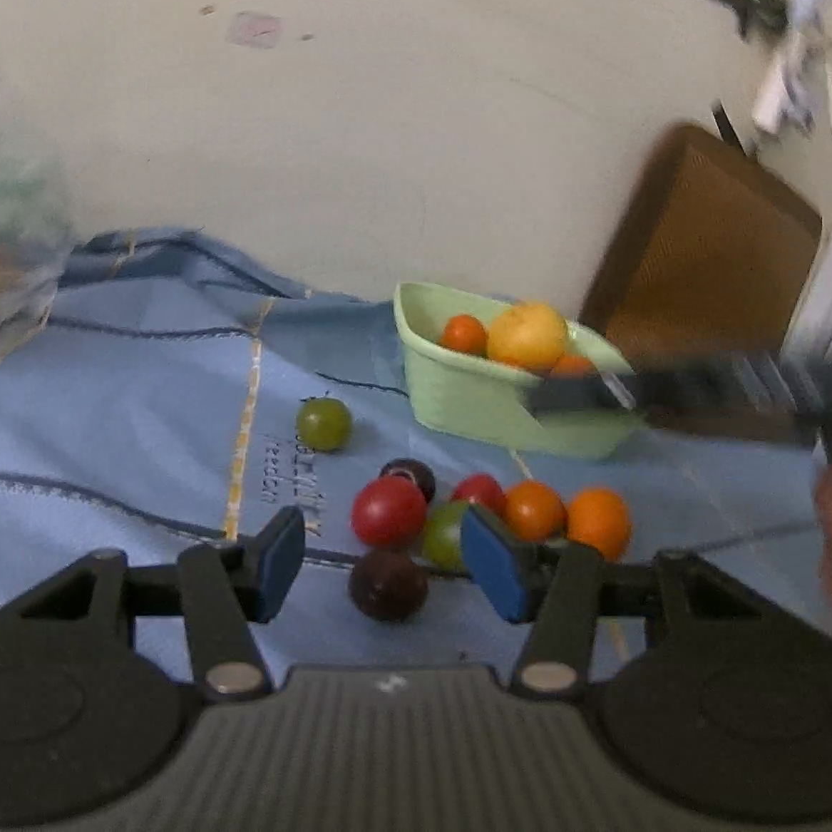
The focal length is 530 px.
The blue cloth @ 102,434 is placed, relative to the green tomato @ 324,424, to the left in this shot.
Carrying the big orange @ 597,511 to the green tomato @ 324,424 means a horizontal move to the left in the frame.
